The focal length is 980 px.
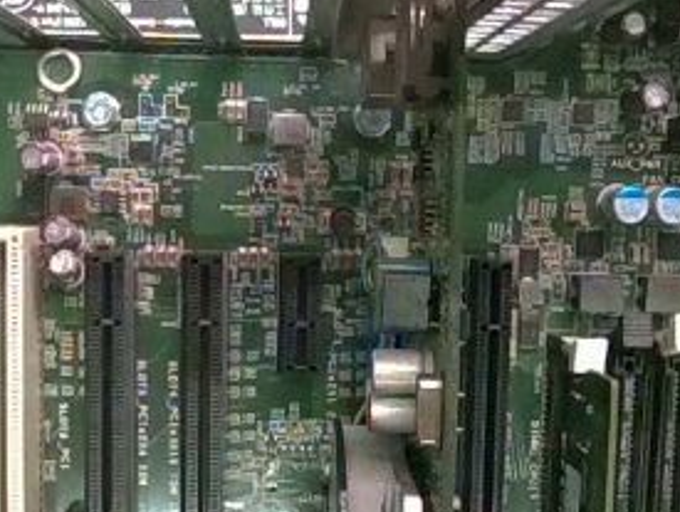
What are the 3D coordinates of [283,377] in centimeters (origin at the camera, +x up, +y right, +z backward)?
(-2.7, -1.3, -21.5)

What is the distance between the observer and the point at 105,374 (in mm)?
210

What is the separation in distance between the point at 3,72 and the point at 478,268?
11.0 cm

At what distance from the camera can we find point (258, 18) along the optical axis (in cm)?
18.9

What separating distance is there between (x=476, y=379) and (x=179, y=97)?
0.089 metres

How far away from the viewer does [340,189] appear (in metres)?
0.213

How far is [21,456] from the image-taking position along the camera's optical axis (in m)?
0.201

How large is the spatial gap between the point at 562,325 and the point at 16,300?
0.385 feet

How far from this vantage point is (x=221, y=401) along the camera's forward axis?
213mm

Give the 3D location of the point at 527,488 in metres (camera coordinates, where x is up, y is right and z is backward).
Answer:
(-0.052, 0.042, -0.219)

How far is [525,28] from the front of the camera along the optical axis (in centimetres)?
16.9

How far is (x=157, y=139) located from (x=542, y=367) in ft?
0.323

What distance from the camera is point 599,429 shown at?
0.633 ft

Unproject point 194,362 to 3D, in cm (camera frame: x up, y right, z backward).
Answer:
(-2.3, -3.2, -21.1)

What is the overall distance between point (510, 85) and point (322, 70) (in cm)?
4.1

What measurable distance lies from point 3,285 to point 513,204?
0.110 meters

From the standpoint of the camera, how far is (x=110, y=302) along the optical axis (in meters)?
0.207

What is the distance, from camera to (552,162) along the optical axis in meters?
0.215
